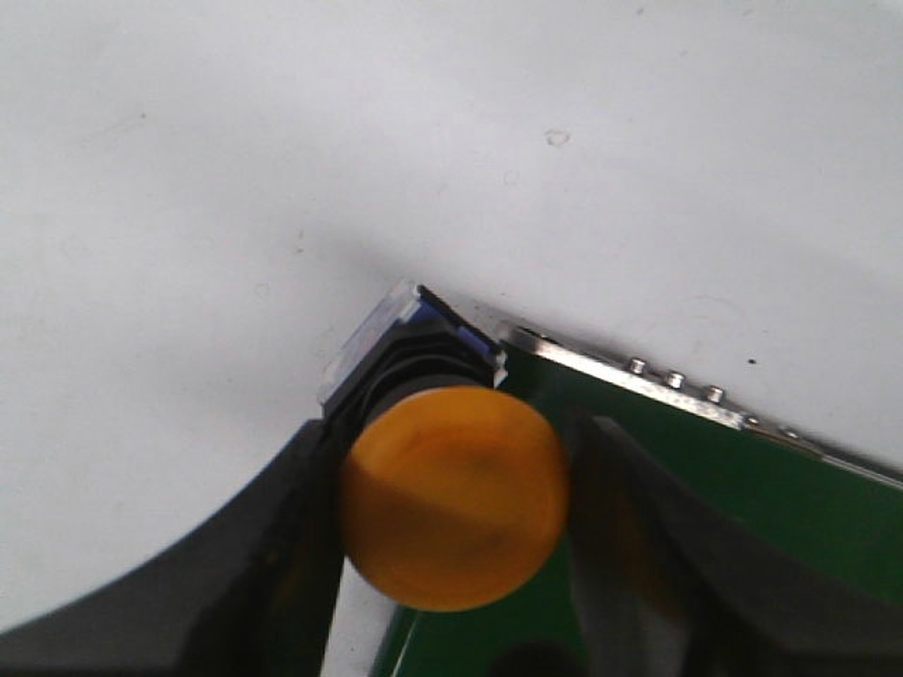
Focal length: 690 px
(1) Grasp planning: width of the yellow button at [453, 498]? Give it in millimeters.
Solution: 36
